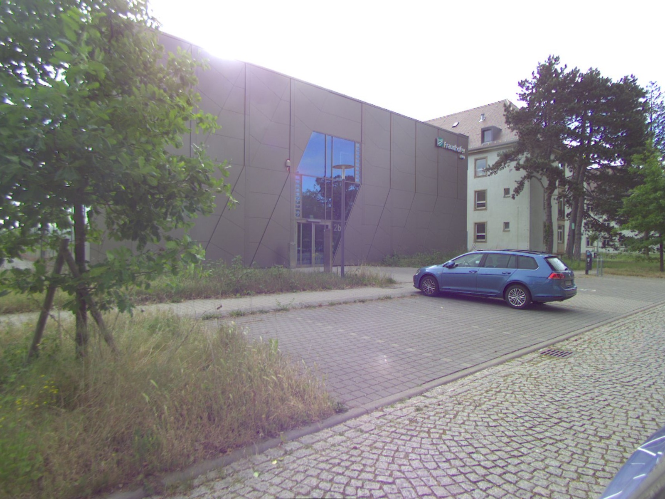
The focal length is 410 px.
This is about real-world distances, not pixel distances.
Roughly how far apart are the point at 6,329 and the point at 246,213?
14.7 m

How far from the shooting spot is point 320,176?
23.2 metres

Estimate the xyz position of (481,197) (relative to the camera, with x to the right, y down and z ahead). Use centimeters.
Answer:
(1725, -582, 4820)

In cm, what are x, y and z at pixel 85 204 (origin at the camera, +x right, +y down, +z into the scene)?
(-270, -47, 443)

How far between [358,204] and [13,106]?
22943 millimetres

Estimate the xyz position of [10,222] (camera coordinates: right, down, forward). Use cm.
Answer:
(-365, -30, 455)

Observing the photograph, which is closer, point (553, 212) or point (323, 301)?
point (323, 301)

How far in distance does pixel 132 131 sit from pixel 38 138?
784 millimetres

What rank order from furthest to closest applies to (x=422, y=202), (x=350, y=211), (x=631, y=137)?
1. (x=631, y=137)
2. (x=422, y=202)
3. (x=350, y=211)

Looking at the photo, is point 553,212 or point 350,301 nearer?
point 350,301

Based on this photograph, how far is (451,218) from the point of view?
3227 centimetres

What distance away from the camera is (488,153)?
148 feet

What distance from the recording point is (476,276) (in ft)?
38.4

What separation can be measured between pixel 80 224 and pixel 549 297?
10.3 metres

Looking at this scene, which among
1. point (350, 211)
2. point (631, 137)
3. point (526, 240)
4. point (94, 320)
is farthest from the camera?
point (526, 240)

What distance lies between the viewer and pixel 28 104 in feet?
10.8

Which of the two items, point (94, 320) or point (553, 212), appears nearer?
point (94, 320)

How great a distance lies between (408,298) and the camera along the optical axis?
11890mm

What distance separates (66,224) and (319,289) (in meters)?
8.93

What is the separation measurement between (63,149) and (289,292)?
9.08 metres

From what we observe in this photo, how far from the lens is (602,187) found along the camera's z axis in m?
34.8

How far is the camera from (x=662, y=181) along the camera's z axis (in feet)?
85.4

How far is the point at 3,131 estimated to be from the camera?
328cm
